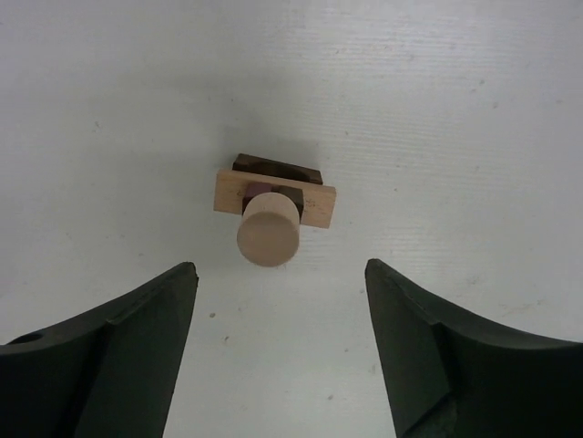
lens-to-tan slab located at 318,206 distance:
227 mm
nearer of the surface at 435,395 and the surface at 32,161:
the surface at 435,395
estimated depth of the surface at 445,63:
235 mm
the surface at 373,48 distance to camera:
231 mm
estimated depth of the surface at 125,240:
283 mm
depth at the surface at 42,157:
256 mm
